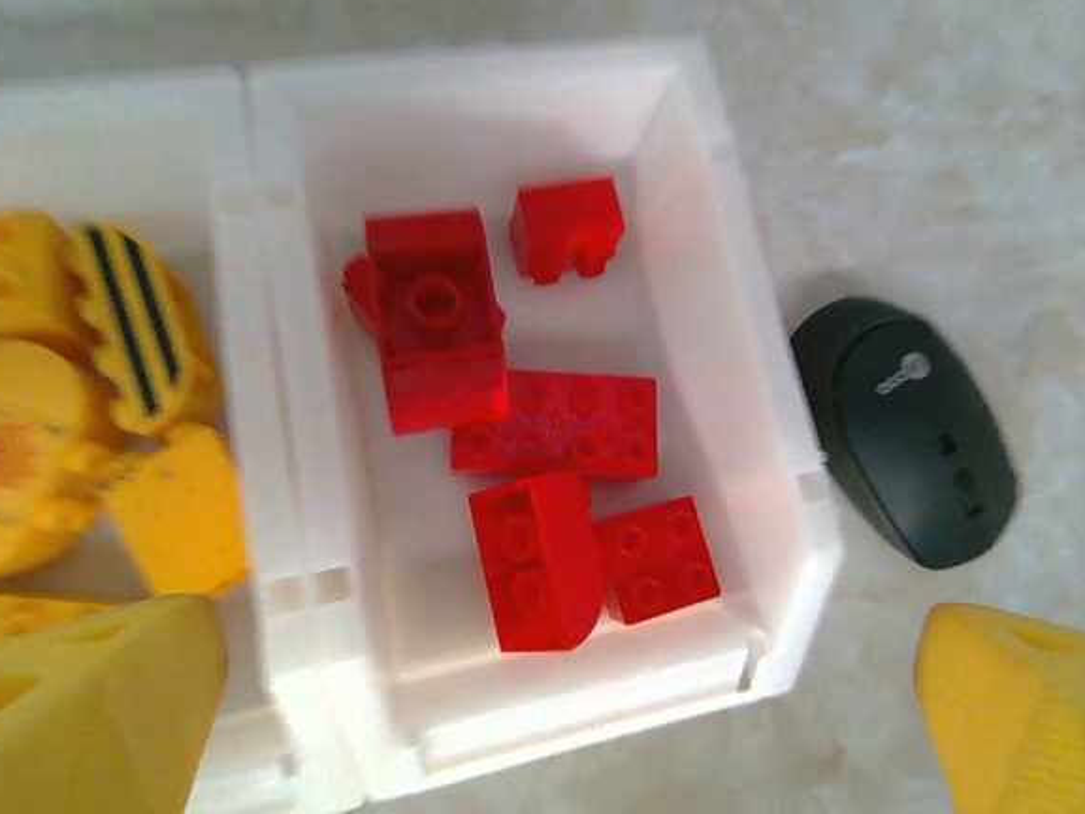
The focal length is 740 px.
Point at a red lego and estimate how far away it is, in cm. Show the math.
Position in the image: (532, 522)
Edge pixels: (526, 479), (557, 648)
Apparent span = √((557 - 526)² + (648 - 479)²) = 172 px
True span ≈ 4.6 cm
Depth = focal length · true span / apparent span = 740 · 4.6 / 172 = 19.8 cm
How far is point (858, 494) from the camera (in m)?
0.249
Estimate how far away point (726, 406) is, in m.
0.204
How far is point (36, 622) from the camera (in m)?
0.191
